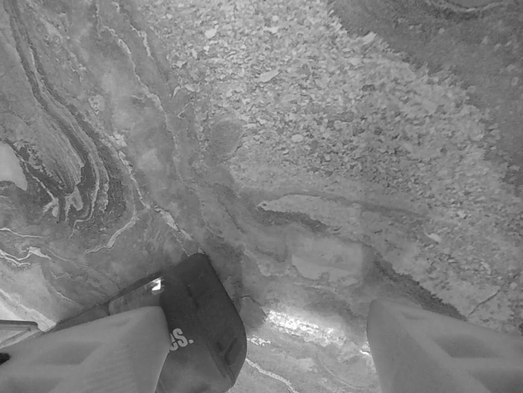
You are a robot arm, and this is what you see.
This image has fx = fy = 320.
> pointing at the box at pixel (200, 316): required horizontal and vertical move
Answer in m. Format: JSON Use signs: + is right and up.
{"right_m": -0.019, "up_m": 0.002}
